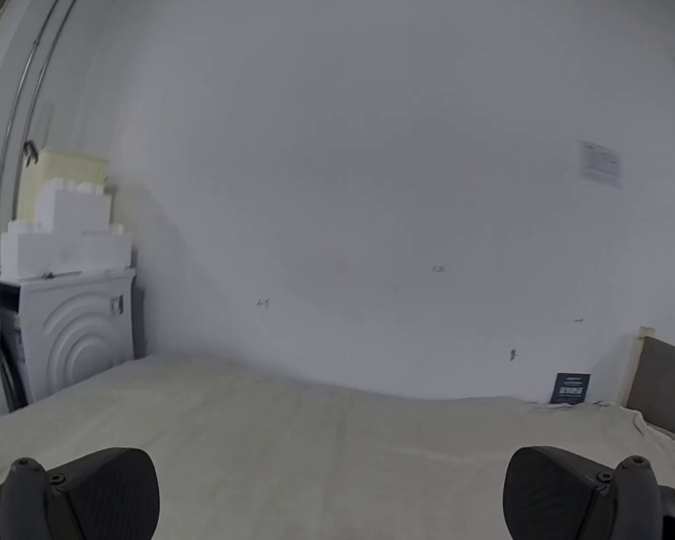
depth reading for pixel [192, 165] (mm): 1250
distance from pixel [355, 51] to pixel [537, 337] (mm): 1327
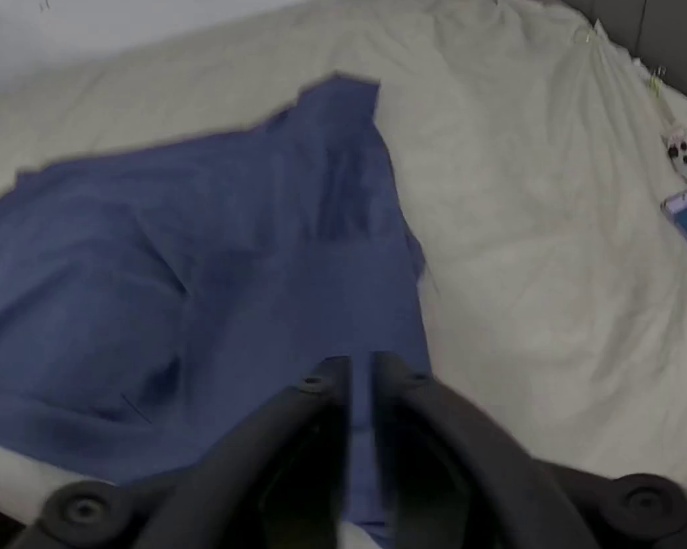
depth reading for pixel [42, 259] (mm): 365
distance from pixel [509, 59] to pixel [42, 259] (mm): 704
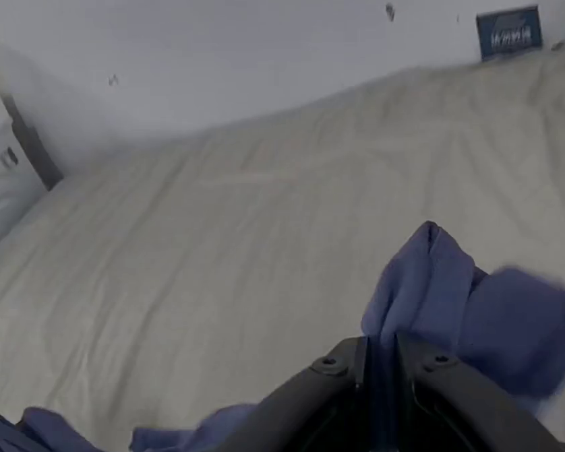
depth reading for pixel [476, 432] (mm): 60
distance from pixel [182, 314] to pixel [353, 257] (mm): 263
